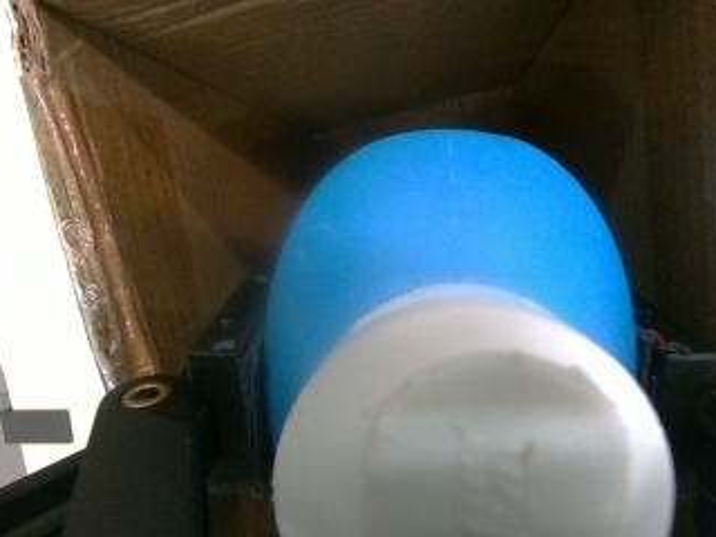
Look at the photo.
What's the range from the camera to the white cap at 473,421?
About 2.1 in
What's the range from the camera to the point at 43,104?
About 2.8 in
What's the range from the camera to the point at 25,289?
About 11.3 in
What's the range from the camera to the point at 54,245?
About 11.0 in
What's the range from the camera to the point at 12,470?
About 44.0 in
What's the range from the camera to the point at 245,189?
About 5.1 in
